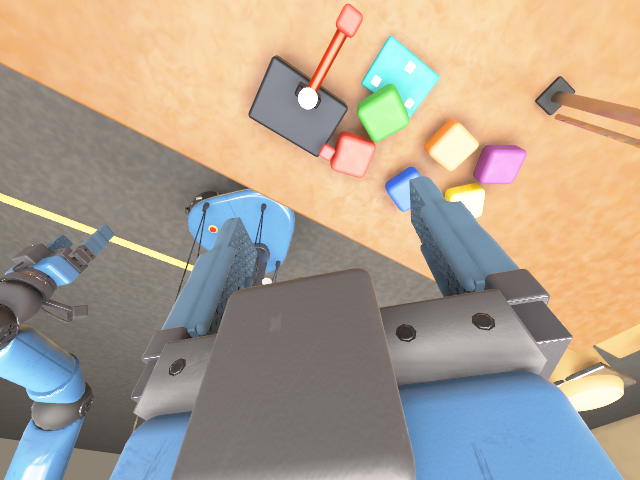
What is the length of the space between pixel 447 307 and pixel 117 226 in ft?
6.960

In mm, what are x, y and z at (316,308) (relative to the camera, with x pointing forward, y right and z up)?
(50, -1, -13)

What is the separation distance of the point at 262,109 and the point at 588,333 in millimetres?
1583

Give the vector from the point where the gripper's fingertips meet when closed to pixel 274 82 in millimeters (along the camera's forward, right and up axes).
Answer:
(388, -95, 304)

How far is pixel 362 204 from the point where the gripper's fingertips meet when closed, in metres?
0.634

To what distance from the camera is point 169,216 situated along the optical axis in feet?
5.546

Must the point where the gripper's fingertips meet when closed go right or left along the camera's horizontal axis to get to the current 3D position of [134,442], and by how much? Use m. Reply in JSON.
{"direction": "left", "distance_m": 0.045}

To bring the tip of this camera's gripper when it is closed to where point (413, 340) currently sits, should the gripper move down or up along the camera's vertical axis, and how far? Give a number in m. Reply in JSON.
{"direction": "down", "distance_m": 0.036}

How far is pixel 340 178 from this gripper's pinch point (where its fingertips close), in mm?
590

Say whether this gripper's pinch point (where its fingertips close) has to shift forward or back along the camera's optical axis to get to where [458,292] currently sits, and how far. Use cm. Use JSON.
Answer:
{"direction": "back", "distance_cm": 5.6}

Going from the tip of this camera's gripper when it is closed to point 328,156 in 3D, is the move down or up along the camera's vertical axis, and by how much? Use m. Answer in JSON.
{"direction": "up", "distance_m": 0.175}

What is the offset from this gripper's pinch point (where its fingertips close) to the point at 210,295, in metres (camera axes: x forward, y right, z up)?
(-0.049, -0.048, -0.034)

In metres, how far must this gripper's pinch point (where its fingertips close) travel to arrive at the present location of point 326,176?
0.585

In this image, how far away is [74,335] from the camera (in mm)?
2404

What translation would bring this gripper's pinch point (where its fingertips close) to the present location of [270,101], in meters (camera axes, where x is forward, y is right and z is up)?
(0.408, -0.107, 0.276)

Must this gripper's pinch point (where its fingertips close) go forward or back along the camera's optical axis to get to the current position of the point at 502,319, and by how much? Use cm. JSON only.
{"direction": "back", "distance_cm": 9.5}

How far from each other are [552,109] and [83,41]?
3.312 ft

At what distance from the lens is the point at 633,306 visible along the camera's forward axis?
3.536ft

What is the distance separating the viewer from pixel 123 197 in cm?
160.6

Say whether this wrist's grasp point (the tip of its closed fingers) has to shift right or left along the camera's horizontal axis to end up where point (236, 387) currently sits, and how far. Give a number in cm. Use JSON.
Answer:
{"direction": "left", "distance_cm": 1.7}
